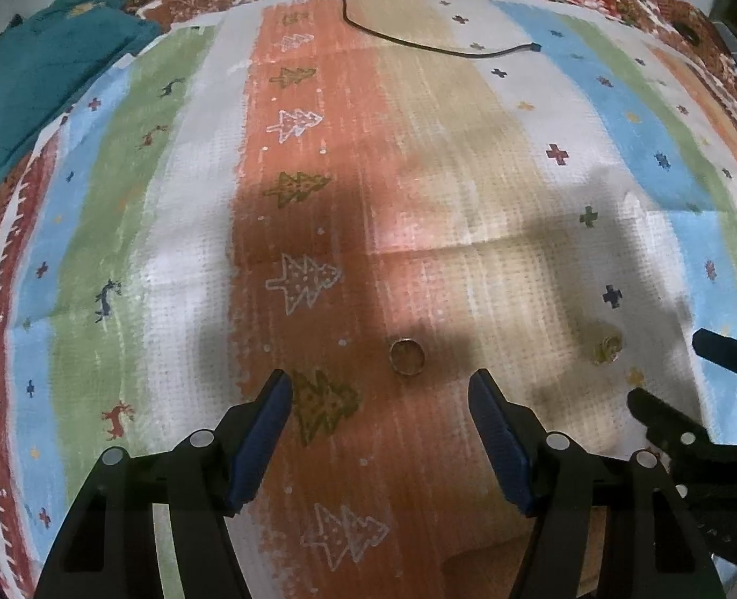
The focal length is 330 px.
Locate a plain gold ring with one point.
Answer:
(407, 357)

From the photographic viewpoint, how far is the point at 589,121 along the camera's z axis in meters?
0.21

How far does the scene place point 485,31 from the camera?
0.26 metres

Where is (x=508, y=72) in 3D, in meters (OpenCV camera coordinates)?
(0.131, -0.213, 0.237)

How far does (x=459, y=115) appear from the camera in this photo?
8.53 inches

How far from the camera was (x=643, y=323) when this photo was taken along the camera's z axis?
16.2cm

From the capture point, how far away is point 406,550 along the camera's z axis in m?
0.13

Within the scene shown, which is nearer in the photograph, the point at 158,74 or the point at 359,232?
the point at 359,232

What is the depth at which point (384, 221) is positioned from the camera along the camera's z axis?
0.19 m

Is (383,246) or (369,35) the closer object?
(383,246)

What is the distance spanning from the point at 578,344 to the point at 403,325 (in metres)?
0.10

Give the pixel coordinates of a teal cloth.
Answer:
[46, 67]

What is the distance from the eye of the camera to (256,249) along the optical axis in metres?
0.18

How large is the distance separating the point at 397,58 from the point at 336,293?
9.07 inches

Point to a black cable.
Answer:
(427, 47)

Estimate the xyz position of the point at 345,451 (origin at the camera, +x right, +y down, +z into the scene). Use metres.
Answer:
(-0.012, 0.073, 0.148)

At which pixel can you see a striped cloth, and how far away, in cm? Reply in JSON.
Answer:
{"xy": [427, 181], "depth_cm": 19.7}

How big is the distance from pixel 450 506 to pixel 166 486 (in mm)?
132

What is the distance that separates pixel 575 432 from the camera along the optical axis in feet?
0.48

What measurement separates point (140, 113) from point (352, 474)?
0.37 m

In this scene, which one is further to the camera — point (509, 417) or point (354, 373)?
point (354, 373)
